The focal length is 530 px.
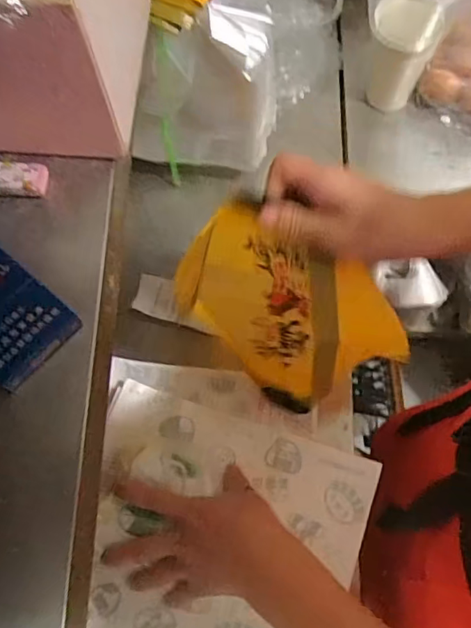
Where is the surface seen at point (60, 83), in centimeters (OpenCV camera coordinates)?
(-9.3, -12.2, 30.4)

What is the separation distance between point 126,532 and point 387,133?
0.602 meters

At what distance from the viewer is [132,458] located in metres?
0.483

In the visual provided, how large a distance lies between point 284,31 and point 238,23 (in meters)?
0.169

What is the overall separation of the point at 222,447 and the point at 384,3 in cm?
52.2

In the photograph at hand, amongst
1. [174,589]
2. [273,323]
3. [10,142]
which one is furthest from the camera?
[273,323]

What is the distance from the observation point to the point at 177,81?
552 millimetres

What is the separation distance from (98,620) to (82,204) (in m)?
0.376

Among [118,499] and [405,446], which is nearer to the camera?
[118,499]

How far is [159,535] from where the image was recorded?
1.446 ft

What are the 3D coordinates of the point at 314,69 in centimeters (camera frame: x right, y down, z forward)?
(10.7, -32.3, 74.2)

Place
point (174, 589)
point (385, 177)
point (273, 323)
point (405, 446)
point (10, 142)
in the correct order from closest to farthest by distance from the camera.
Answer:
1. point (10, 142)
2. point (174, 589)
3. point (273, 323)
4. point (405, 446)
5. point (385, 177)

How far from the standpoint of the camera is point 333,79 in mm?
753

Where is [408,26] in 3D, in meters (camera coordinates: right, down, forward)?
(0.200, -0.327, 0.636)

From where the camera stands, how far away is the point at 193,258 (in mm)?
454

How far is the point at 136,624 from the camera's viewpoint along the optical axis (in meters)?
0.465

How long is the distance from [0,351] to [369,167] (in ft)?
1.896

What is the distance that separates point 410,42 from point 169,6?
366mm

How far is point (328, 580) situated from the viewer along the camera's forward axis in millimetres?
354

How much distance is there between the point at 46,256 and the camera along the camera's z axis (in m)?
0.330

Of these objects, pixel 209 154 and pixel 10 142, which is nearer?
pixel 10 142

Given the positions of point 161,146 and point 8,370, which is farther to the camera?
point 161,146

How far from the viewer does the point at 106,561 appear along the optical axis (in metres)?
0.458
